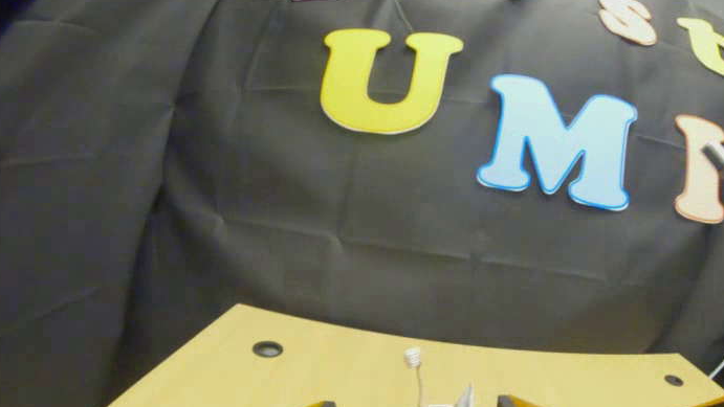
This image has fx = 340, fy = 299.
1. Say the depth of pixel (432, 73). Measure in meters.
0.882 meters
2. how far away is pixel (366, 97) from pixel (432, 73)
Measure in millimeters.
201 millimeters
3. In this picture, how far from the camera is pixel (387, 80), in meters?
0.912 meters
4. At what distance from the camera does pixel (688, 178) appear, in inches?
26.1 inches
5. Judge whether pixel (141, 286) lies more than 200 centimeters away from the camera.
nope
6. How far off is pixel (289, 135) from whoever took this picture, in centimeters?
92.3 centimeters
